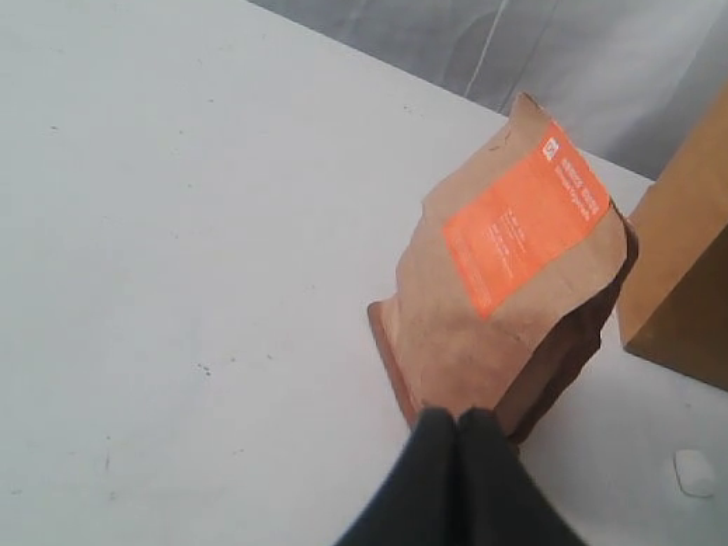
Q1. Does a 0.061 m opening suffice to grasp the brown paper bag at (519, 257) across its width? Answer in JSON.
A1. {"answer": false}

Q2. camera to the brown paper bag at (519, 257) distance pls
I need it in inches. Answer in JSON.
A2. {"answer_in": 13.2}

